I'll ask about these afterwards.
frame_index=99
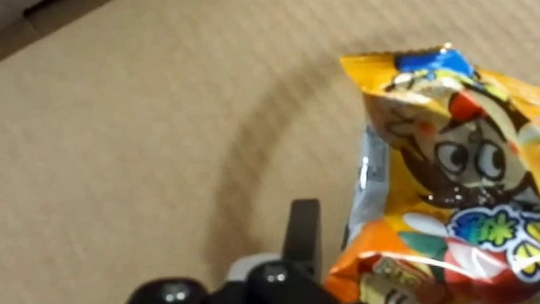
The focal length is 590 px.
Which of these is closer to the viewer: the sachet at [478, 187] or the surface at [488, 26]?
the sachet at [478, 187]

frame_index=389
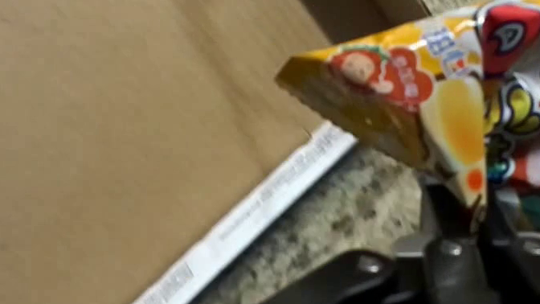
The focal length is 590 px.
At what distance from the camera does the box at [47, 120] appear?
11.7 inches

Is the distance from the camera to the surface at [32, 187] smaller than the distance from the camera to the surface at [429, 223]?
no

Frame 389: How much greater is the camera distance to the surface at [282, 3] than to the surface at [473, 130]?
7.2 inches

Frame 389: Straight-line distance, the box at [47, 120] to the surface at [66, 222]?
2.0 inches

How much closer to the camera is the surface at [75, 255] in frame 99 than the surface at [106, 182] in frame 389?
4.4 inches

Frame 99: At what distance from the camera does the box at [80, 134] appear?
8.5 inches

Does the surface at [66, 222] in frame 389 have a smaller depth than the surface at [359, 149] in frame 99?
no

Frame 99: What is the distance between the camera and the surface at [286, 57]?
8.5 inches

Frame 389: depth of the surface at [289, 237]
12.7 inches

